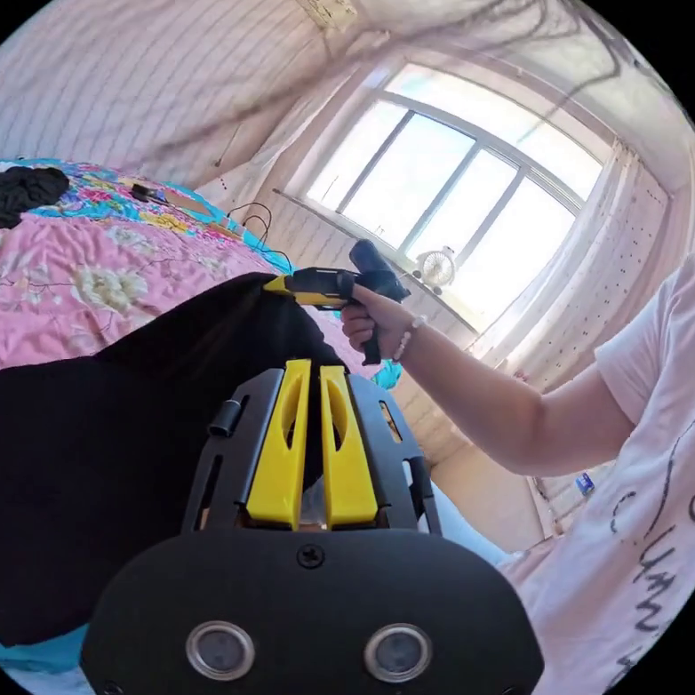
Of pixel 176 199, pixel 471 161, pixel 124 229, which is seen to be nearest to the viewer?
pixel 124 229

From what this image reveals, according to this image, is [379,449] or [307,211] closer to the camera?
[379,449]

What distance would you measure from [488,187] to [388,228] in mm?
809

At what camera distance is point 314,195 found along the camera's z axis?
1910mm

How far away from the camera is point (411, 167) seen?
160.8 centimetres

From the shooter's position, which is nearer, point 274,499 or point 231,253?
point 274,499

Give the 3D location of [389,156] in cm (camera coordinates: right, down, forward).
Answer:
(36.8, -149.7, 165.0)

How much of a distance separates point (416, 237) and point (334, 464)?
1.855 m

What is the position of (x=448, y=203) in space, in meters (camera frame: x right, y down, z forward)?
(0.733, -1.014, 1.557)

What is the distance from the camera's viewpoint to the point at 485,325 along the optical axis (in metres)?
1.518

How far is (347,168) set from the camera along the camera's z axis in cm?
178.5

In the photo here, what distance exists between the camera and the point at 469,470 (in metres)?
1.277

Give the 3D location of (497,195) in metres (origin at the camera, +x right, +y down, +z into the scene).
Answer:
(1.073, -1.061, 1.419)

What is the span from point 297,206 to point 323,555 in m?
2.132

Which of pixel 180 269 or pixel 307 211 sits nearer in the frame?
pixel 180 269

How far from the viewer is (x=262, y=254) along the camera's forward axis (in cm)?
111.8

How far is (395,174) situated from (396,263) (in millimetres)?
751

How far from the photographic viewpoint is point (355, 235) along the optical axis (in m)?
1.690

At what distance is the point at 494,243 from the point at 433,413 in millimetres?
1252

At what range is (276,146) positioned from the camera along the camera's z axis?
1547 millimetres

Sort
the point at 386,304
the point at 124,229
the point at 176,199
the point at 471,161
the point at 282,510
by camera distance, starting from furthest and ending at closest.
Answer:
the point at 471,161 → the point at 176,199 → the point at 124,229 → the point at 386,304 → the point at 282,510

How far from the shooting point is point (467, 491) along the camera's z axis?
1157mm

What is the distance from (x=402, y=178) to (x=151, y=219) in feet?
5.586
